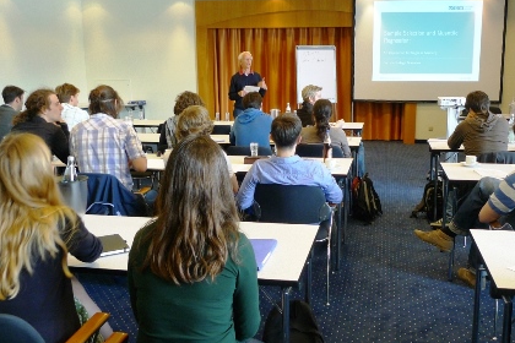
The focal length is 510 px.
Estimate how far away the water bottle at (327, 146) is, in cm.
409.6
